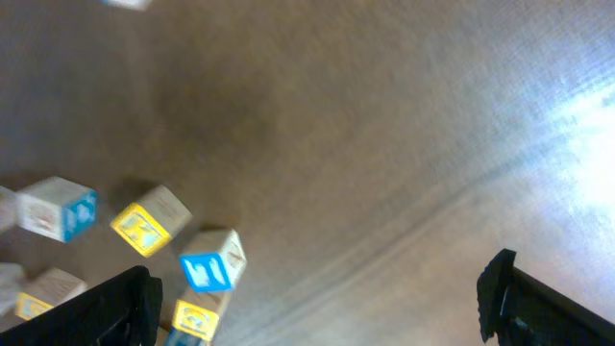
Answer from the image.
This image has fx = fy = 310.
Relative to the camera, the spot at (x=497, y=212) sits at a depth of 7.9 in.
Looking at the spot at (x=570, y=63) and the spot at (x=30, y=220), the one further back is the spot at (x=30, y=220).
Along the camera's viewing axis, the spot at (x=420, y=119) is 7.4 in out.
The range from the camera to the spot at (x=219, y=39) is 7.3 in.
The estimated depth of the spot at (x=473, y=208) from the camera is 8.0 in.
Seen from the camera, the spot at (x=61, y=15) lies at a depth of 7.6 in.
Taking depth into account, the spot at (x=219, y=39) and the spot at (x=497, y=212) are 8.1 in apart.
